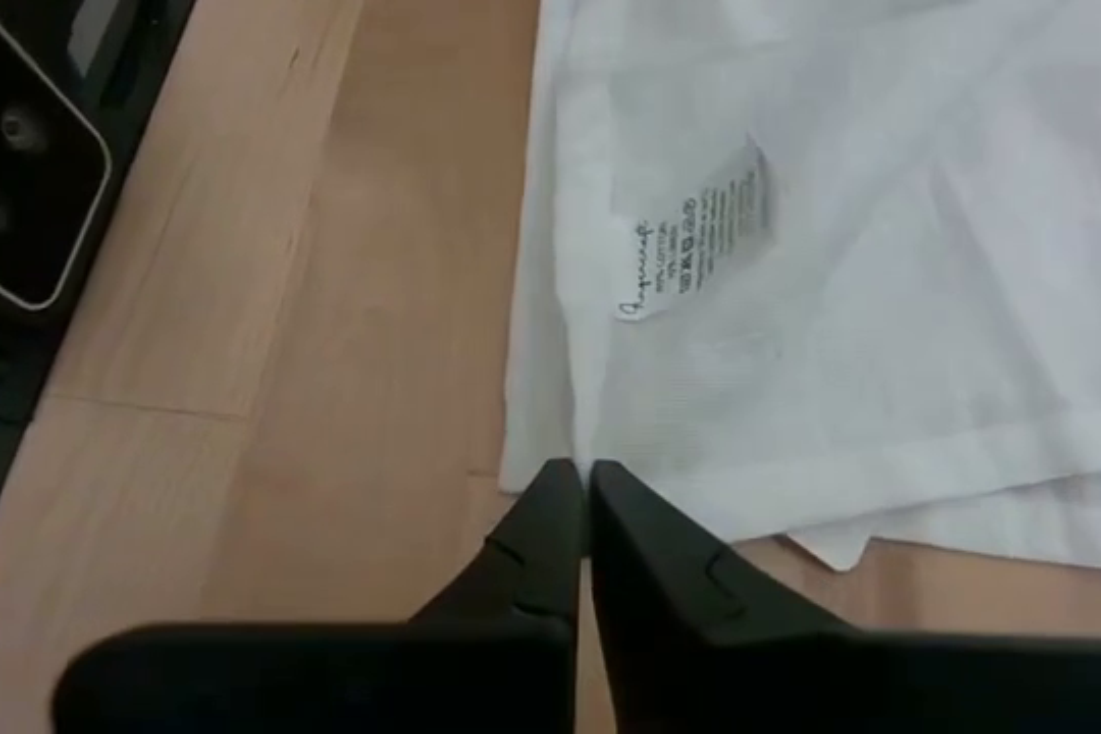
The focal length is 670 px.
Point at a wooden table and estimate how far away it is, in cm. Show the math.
Pixel: (341, 306)
Edges: (82, 309), (495, 474)
Apparent size = sqrt((495 - 82)^2 + (474 - 309)^2) = 445 px
Real size: about 9.7 cm
Distance = focal length * real size / apparent size = 670 * 9.7 / 445 = 14.6 cm
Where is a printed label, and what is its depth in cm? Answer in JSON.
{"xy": [700, 233], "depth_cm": 14.9}
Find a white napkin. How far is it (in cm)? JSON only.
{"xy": [892, 266], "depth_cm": 15.2}
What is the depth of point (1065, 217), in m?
0.160
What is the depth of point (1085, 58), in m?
0.174
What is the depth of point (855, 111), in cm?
16.3
